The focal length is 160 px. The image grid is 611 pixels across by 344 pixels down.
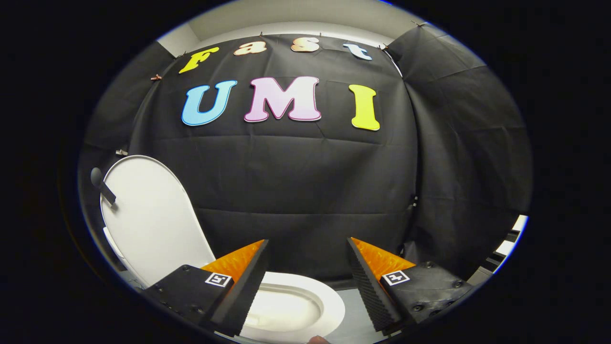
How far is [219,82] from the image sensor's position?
0.622 metres

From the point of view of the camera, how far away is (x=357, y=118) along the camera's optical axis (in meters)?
0.724

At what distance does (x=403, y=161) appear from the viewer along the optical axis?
75.5cm

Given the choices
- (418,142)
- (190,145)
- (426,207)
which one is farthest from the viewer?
(418,142)

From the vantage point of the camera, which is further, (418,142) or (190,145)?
(418,142)

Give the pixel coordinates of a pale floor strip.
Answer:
(355, 320)

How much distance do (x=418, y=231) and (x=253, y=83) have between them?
133.0cm

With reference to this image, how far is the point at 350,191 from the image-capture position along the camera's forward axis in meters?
0.709

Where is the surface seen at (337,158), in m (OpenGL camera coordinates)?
(0.129, 0.105, -0.705)

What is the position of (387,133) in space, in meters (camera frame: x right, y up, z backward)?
(0.423, 0.283, -0.746)

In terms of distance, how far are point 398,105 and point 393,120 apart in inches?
5.68

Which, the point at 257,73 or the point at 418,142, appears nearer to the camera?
the point at 257,73

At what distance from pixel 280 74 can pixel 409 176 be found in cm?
98.2

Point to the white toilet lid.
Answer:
[147,220]

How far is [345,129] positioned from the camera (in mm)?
715

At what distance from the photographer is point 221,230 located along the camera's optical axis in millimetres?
612

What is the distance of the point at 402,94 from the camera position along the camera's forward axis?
742 mm

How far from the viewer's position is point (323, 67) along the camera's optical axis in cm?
70.1

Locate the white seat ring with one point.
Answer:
[325,298]

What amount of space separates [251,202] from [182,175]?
411 mm
